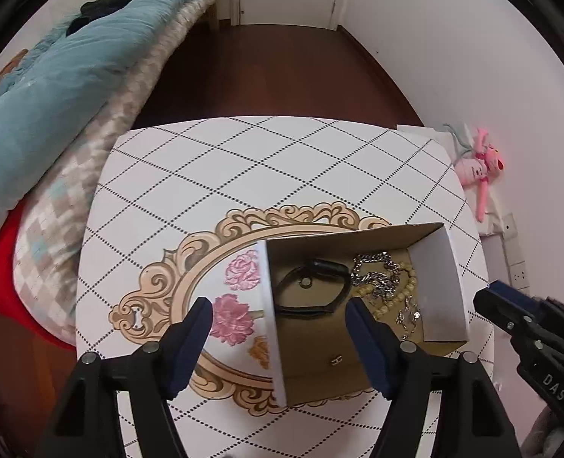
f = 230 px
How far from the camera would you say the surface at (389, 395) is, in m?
I'd say 0.059 metres.
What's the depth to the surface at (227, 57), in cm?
110.9 centimetres, roughly.
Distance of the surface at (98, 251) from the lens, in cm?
20.7 centimetres, roughly.
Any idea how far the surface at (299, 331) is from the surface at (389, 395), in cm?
Roughly 14.8 centimetres in a straight line.
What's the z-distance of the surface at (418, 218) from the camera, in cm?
About 26.4 centimetres from the camera.
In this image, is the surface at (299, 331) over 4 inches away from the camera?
Yes
